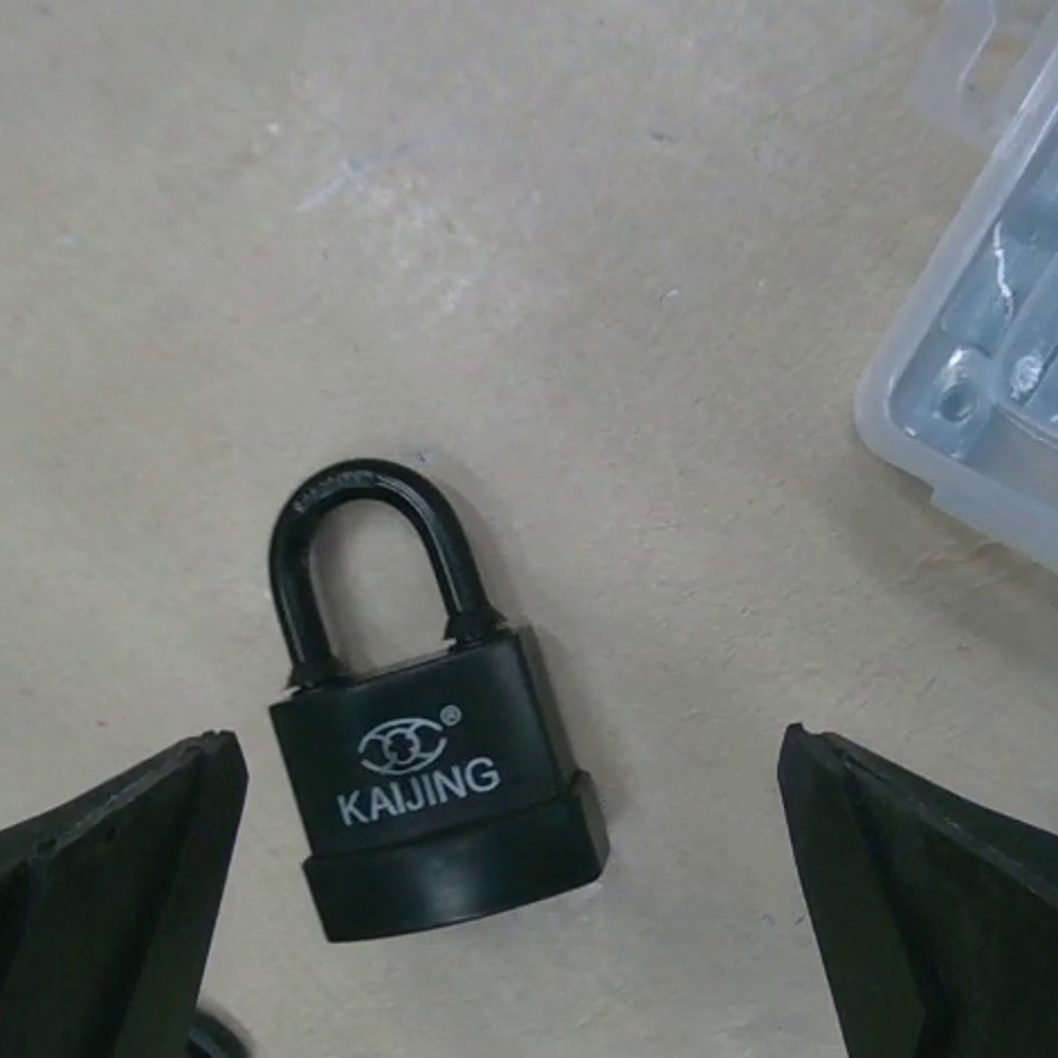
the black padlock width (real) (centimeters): 5.2
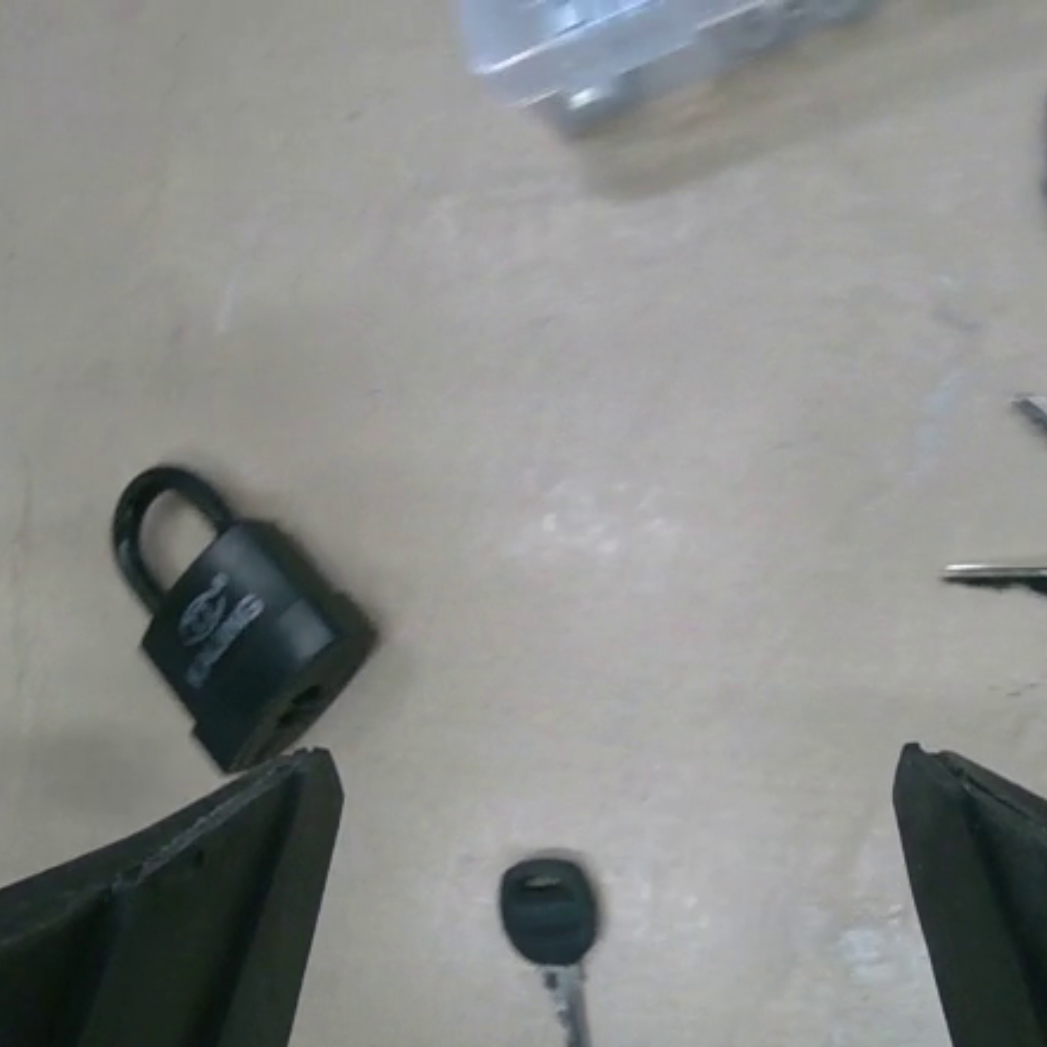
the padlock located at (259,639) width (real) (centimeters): 5.2
